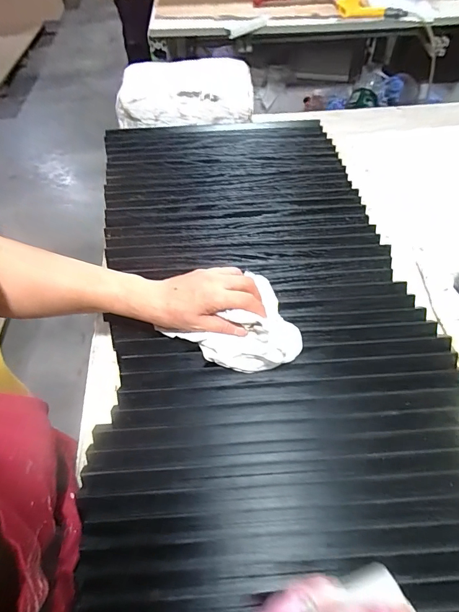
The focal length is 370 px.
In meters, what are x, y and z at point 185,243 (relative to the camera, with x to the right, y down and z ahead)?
(-0.064, -0.089, 0.541)

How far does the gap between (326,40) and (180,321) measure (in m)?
1.743

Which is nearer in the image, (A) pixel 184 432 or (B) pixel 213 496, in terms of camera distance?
(B) pixel 213 496

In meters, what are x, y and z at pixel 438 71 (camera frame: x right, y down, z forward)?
(0.898, -0.999, 1.655)

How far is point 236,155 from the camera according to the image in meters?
0.661

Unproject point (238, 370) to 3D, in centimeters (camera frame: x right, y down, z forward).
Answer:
(1.0, 7.4, 41.0)

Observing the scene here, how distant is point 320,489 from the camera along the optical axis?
0.351 metres

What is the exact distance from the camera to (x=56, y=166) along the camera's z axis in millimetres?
2527

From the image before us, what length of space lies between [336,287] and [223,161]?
31.3 centimetres

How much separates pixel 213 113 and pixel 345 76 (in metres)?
1.232

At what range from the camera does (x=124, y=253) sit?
1.747 ft

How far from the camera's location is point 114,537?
1.074ft

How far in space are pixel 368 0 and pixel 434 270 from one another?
1126 mm

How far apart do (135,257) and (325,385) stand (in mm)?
312

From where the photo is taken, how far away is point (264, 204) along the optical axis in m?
0.587

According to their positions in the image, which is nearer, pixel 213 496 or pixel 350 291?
pixel 213 496

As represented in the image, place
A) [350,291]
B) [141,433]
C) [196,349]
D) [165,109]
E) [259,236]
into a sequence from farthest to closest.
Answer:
[165,109] → [259,236] → [350,291] → [196,349] → [141,433]

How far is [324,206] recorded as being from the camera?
1.890ft

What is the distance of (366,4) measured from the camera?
3.985 ft

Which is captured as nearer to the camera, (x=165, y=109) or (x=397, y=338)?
(x=397, y=338)

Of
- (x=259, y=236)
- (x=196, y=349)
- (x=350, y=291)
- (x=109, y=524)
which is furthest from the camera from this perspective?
(x=259, y=236)

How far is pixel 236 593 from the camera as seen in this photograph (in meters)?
0.303

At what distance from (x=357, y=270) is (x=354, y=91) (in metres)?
1.382
